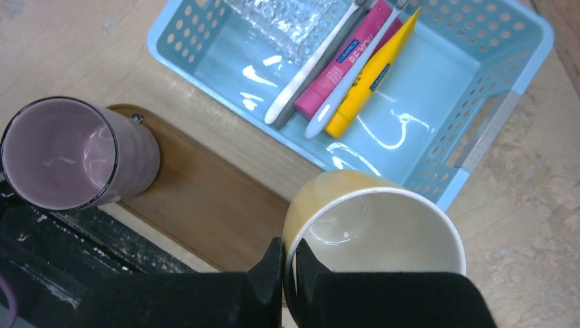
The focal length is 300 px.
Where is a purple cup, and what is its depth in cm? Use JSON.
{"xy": [79, 152], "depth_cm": 29.2}
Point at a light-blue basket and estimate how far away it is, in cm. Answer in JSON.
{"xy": [417, 139], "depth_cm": 33.2}
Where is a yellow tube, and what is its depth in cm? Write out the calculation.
Position in the image: (369, 80)
Opposite edges: (365, 65), (383, 77)
Size in the image = √((383 − 365)² + (77 − 65)²) = 22 px
Physical size ≈ 2.2 cm
Distance from the camera = focal length × physical size / size in the image = 300 × 2.2 / 22 = 30.0 cm
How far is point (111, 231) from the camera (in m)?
0.341
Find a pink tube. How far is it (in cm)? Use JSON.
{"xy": [308, 102], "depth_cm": 30.3}
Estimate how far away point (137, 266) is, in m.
0.341
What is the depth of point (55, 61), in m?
0.336
